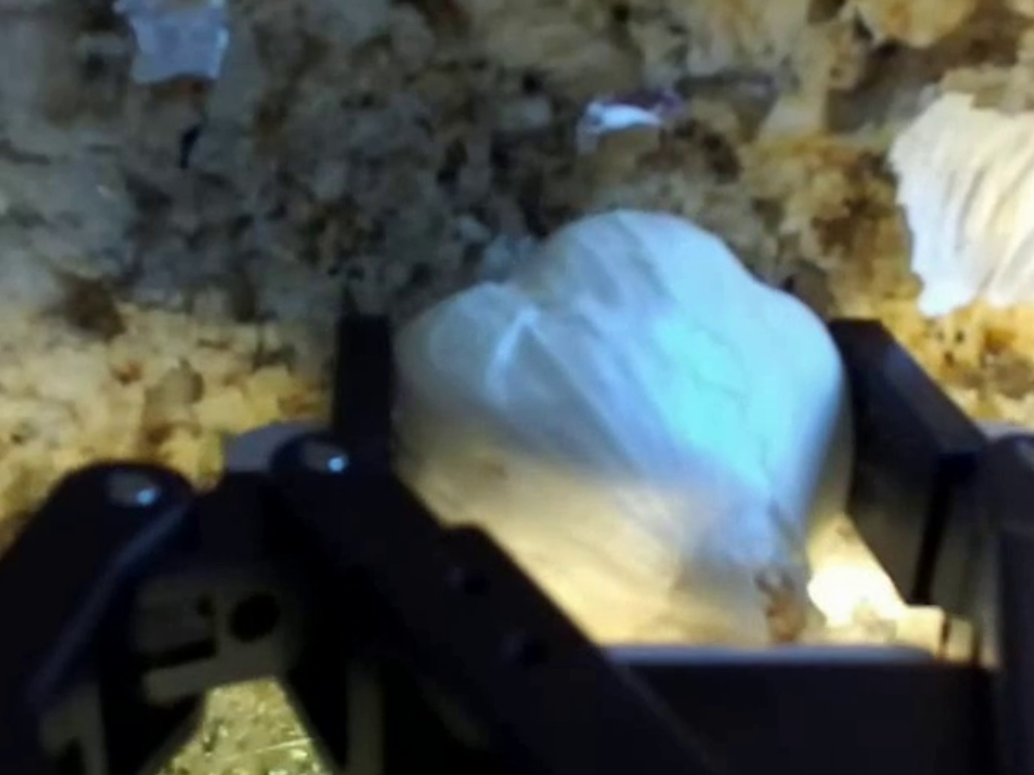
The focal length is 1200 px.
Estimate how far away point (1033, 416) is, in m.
0.178
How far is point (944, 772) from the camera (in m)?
0.084
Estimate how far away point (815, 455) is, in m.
0.141
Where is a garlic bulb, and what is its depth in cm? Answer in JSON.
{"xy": [622, 381], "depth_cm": 13.3}
